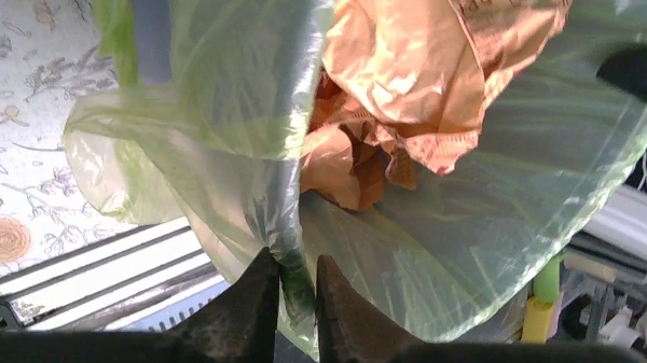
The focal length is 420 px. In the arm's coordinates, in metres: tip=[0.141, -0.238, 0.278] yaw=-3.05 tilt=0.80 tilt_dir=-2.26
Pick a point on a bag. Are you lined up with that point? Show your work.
Bag: pixel (460, 267)
Going straight down, the gripper lands at: (112, 137)
Gap right in the image ≈ 0.112 m
Gap up in the image ≈ -0.037 m
Image right, in the arm's axes = (cos(yaw), sin(yaw)) = (cos(-3.05), sin(-3.05)) = (-0.996, -0.091)
Image up, in the arm's axes = (-sin(yaw), cos(yaw)) = (0.091, -0.996)
Move = gap right × image right + gap up × image up = 0.112 × (-0.996, -0.091) + (-0.037) × (0.091, -0.996) = (-0.115, 0.027) m
Goal = tip + move = (0.141, -0.238) + (-0.115, 0.027) = (0.026, -0.211) m
Distance to move = √((-0.115)² + 0.027²) = 0.118 m
Lined up (within 0.02 m)? 0.118 ≥ 0.02, so no
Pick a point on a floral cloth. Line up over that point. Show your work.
Floral cloth: pixel (27, 37)
Going straight down, the gripper lands at: (112, 137)
Gap right in the image ≈ -0.050 m
Gap up in the image ≈ 0.079 m
Image right, in the arm's axes = (cos(yaw), sin(yaw)) = (cos(-3.05), sin(-3.05)) = (-0.996, -0.091)
Image up, in the arm's axes = (-sin(yaw), cos(yaw)) = (0.091, -0.996)
Move = gap right × image right + gap up × image up = -0.050 × (-0.996, -0.091) + 0.079 × (0.091, -0.996) = (0.057, -0.074) m
Goal = tip + move = (0.141, -0.238) + (0.057, -0.074) = (0.198, -0.312) m
Distance to move = √(0.057² + (-0.074)²) = 0.093 m
Already lined up (within 0.02 m)? 0.093 ≥ 0.02, so no
